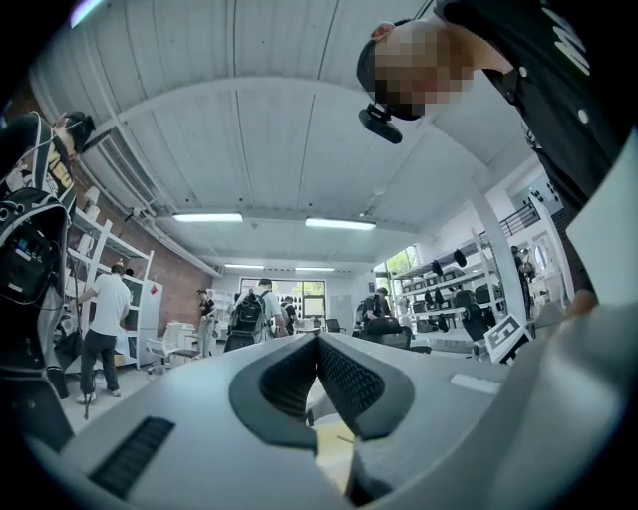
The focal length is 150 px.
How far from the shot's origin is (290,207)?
2610 mm

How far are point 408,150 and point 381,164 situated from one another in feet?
1.327

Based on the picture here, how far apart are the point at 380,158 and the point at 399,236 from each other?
7.820ft

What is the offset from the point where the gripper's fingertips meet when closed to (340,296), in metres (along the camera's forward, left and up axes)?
(5.730, -0.898, -1.570)

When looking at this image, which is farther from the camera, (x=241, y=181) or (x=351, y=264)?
(x=351, y=264)

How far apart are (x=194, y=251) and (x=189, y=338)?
2812 millimetres

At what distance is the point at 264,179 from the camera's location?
2002mm

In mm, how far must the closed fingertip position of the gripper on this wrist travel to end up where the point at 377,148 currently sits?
2142

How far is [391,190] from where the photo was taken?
87.21 inches

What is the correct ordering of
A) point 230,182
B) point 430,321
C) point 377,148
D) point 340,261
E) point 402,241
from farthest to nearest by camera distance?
point 340,261, point 402,241, point 430,321, point 230,182, point 377,148

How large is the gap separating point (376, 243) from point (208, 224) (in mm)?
4194

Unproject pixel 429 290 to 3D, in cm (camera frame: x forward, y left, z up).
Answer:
(232.6, -202.2, -62.9)

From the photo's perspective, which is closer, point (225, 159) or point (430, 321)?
point (225, 159)

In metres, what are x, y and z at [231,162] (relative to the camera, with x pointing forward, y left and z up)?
(1.667, 1.155, 1.254)

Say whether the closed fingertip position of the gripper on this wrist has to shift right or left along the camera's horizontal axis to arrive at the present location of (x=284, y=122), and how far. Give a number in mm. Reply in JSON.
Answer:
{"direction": "left", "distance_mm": 362}

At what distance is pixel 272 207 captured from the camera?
2.585 m

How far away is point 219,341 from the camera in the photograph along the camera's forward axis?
4546mm

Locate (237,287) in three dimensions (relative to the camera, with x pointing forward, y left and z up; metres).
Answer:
(5.406, 3.126, -1.237)

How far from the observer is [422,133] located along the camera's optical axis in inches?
49.87

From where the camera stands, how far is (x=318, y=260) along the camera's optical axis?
460.2 centimetres

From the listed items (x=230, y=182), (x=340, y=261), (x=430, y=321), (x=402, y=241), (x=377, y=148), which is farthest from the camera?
(x=340, y=261)

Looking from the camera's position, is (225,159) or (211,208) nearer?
(225,159)

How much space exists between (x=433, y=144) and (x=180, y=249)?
545.8 centimetres

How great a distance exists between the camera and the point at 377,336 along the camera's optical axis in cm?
140.8

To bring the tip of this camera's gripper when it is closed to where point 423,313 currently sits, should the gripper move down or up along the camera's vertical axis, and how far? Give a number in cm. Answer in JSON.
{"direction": "down", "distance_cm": 102.6}

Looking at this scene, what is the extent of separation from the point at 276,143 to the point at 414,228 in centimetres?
330.3

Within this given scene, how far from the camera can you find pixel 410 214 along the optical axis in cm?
278.2
